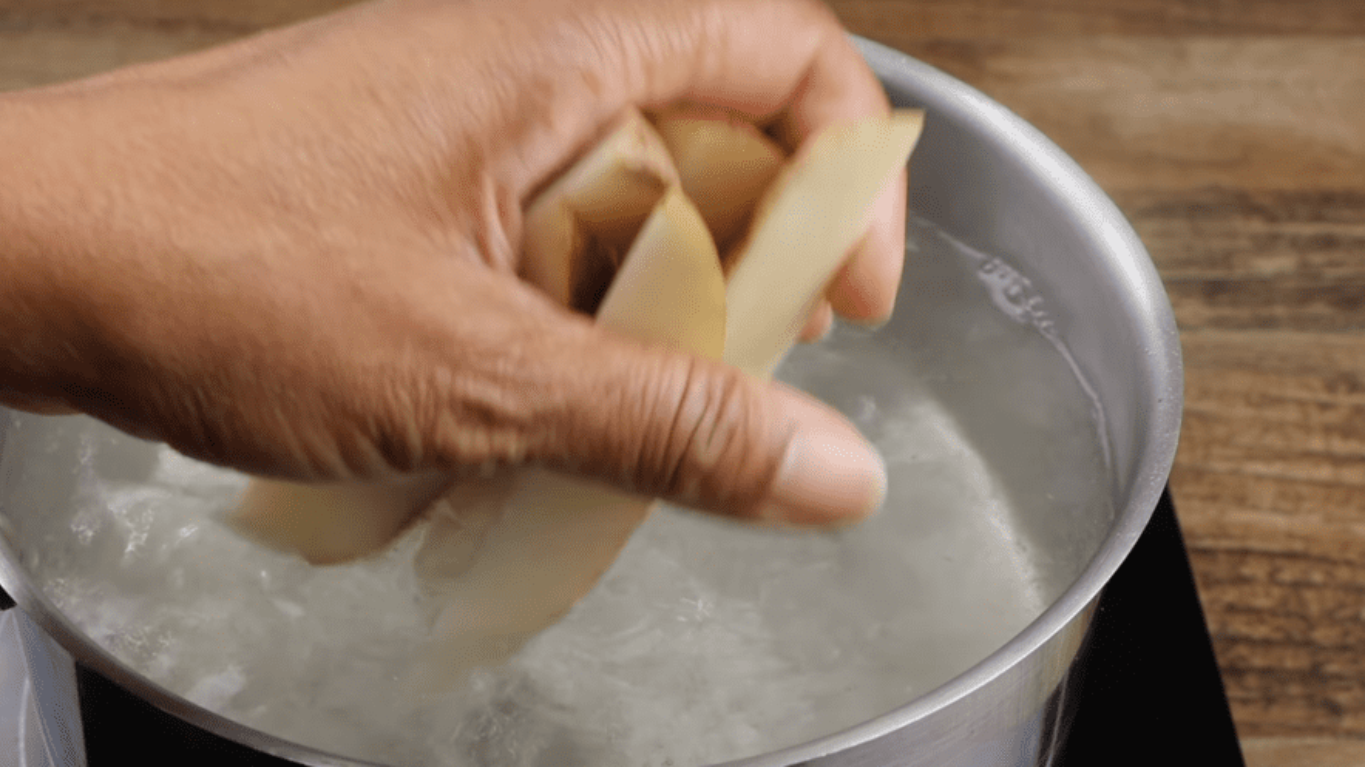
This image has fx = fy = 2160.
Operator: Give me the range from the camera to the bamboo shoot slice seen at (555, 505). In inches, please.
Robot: 15.3 in or so.
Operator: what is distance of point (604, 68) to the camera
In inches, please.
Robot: Maybe 14.5 in.
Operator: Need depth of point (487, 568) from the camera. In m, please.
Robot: The depth is 0.398 m.
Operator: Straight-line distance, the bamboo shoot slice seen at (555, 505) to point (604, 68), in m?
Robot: It's about 0.079 m.
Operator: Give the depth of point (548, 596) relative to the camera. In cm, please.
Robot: 39.7 cm from the camera.
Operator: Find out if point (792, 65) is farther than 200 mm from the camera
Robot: Yep.
